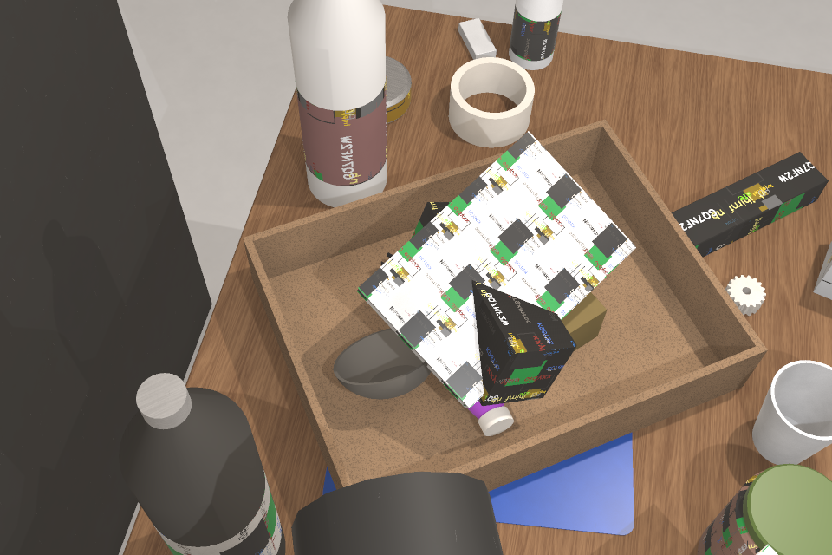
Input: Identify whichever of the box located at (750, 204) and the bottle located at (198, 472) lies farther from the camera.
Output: the box
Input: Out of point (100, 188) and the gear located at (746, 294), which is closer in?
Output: the gear located at (746, 294)
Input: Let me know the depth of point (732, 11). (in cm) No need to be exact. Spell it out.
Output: two hundred fifty centimetres
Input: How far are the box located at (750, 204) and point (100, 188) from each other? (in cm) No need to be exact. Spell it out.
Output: eighty-nine centimetres
